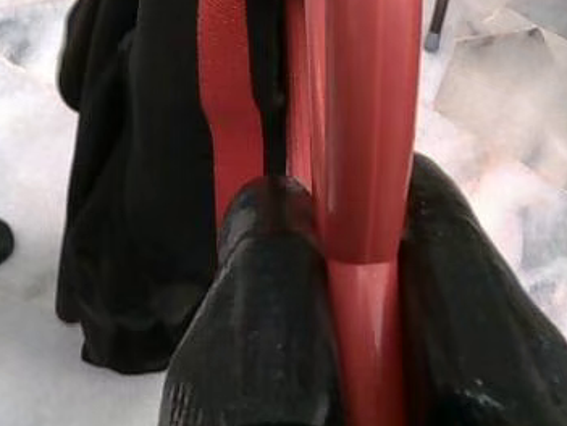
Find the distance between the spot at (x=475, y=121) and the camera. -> Seen from the camera, the spot at (x=475, y=121) lies at a depth of 1.113 meters.
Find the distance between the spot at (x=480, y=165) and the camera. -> Seen from the camera, the spot at (x=480, y=165) lies at a depth of 1.079 meters.
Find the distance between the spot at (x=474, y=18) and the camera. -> Seen from the camera, the spot at (x=474, y=18) lies at a depth of 1.207 meters.
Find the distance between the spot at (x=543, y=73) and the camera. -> Seen from the camera, the spot at (x=543, y=73) lies at a depth of 1.208 meters.
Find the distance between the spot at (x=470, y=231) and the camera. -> Seen from the camera, the spot at (x=470, y=231) lies at a depth of 0.071 meters.
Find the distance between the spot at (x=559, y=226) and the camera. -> Seen from the camera, the spot at (x=559, y=226) lies at a depth of 1.079 meters.
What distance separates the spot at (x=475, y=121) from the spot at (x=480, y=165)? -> In the real scene, the spot at (x=475, y=121) and the spot at (x=480, y=165) are separated by 0.083 meters, point to point.
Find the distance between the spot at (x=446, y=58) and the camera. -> Looking through the camera, the spot at (x=446, y=58) is about 1.149 meters away.
